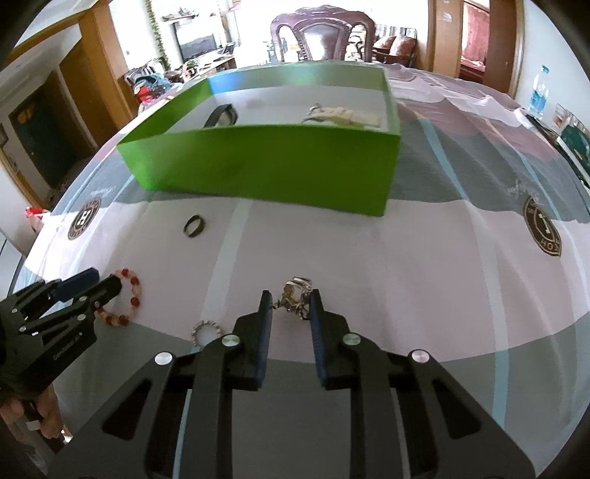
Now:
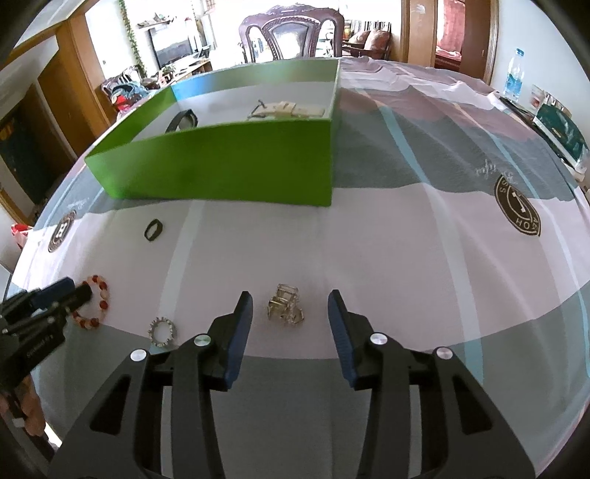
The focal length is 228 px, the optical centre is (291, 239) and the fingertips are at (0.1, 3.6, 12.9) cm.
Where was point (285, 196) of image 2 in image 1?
[340, 202]
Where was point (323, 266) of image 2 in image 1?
[380, 275]
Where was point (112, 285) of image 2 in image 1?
[145, 281]
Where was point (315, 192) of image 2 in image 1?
[371, 201]
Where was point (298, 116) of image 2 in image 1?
[355, 124]
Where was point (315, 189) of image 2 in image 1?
[372, 198]
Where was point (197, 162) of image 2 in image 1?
[242, 160]
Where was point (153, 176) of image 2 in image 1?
[192, 170]
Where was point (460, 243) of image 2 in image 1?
[496, 259]
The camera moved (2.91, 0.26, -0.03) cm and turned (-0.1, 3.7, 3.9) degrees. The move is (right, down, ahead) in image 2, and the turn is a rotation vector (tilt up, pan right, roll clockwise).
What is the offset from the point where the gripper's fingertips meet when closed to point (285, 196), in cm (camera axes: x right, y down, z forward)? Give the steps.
Match in image 1: (340, 202)
Lens distortion: small
With the camera's turn undone = (340, 202) rotated by (0.1, -3.7, -3.9) degrees = (322, 199)
Parallax in x = 322 - 285 = 37 px
Pixels from centre = 322 - 291 = 31 px
Depth = (focal length * move right - pixels from centre * move ahead) / parallax = (228 * 2.91 - 31 * (-0.03)) / 37 = (663.48 - (-0.93)) / 37 = 664.41 / 37 = 18.0 cm
Right of the camera = (x - centre x) * depth / focal length = (285 - 291) * 18.0 / 228 = -0.5 cm
Down from the camera = (y - centre y) * depth / focal length = (196 - 239) * 18.0 / 228 = -3.4 cm
From the fingertips = (right, down, depth) - fingertips = (-0.5, -3.4, 18.0) - (0.1, 3.6, 12.9) = (-0.6, -7.0, 5.1) cm
Would the fingertips close on that exact spot? no
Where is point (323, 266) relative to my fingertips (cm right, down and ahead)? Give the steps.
Match in image 1: (380, 275)
Lens distortion: too large to triangulate
Depth ≈ 14.5 cm
Right of the camera = (x - centre x) * depth / focal length = (323 - 291) * 14.5 / 228 = 2.0 cm
Down from the camera = (y - centre y) * depth / focal length = (266 - 239) * 14.5 / 228 = 1.7 cm
From the fingertips = (right, down, depth) - fingertips = (2.0, 1.7, 14.5) - (0.1, 3.6, 12.9) = (1.9, -1.9, 1.6) cm
Would the fingertips close on that exact spot? no
